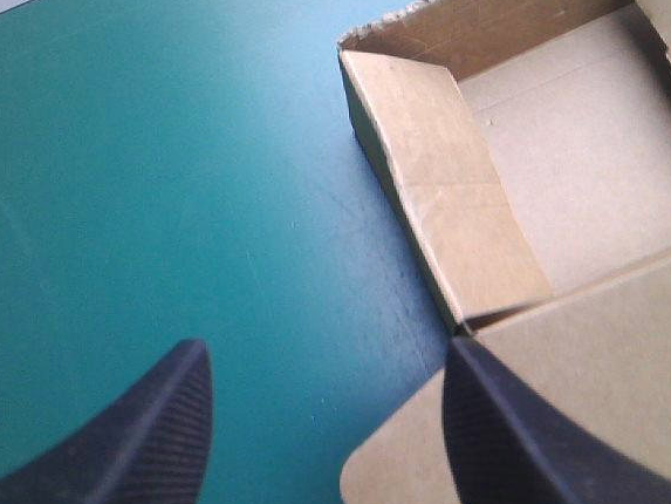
Question: i need the depth for pixel (x=68, y=468)
I need it in cm. No need to be exact.
Answer: 7 cm

Question: what is distance of pixel (x=82, y=477) to the camera
I need it in cm. No need to be exact.
Answer: 7 cm

Question: Check if pixel (x=102, y=434) is closer to camera than pixel (x=274, y=251). (yes/no)
Answer: Yes

Question: What's the straight distance from pixel (x=82, y=477) over to pixel (x=437, y=346)? I need it in cm. No need to be exact.
Answer: 34 cm

